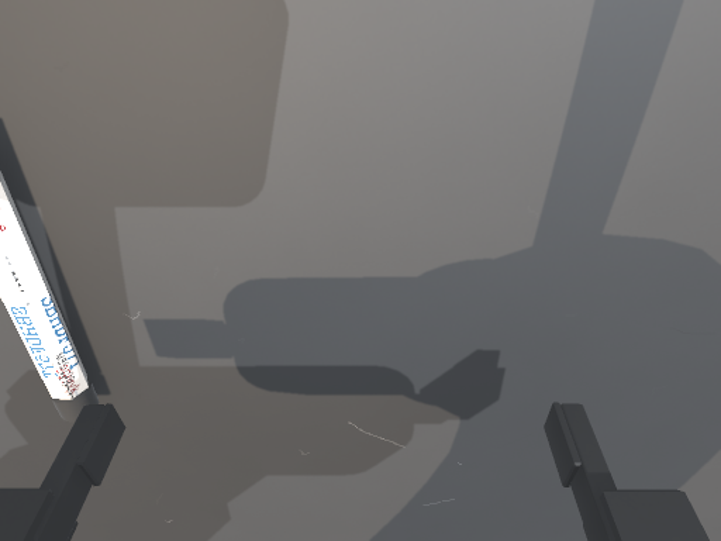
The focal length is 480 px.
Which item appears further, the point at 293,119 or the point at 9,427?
the point at 9,427

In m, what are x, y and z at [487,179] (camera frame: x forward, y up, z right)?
(0.107, 0.020, 0.028)

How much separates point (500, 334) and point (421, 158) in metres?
0.06

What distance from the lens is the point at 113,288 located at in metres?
0.13

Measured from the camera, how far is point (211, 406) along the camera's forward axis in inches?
6.15

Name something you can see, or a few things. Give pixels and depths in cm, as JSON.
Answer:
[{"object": "pencil", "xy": [40, 316], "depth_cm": 12.2}]

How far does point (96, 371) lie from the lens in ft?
0.48

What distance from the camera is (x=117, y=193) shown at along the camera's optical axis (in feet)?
0.36

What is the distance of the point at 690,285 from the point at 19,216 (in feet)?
0.54

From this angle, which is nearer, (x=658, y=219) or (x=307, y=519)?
(x=658, y=219)

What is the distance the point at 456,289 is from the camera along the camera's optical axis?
12.6cm

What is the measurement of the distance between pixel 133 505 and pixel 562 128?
0.674 feet

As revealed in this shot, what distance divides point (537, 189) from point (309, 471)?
0.13 m

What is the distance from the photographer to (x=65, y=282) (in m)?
0.13

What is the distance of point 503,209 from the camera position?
0.365 feet

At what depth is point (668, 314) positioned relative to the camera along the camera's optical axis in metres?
0.13

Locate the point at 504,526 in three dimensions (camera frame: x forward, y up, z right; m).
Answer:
(0.201, -0.107, 0.060)

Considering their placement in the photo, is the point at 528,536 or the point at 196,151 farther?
the point at 528,536
